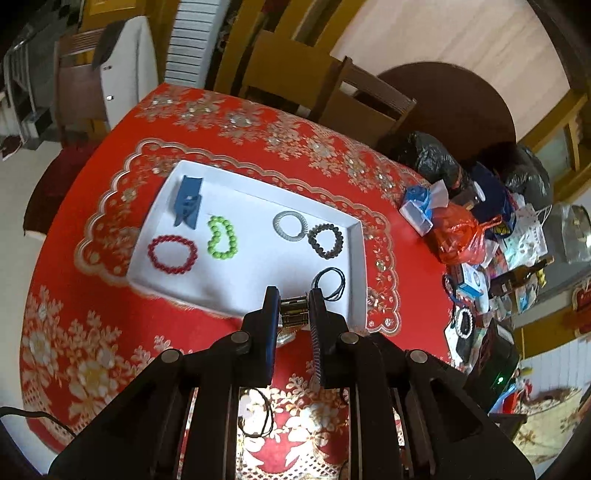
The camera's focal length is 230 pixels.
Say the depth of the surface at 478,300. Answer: 543 mm
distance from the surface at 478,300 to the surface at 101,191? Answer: 995 mm
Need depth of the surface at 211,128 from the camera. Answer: 416 mm
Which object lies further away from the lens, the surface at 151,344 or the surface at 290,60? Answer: the surface at 290,60
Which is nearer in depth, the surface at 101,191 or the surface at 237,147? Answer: the surface at 101,191
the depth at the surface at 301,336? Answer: 307 mm
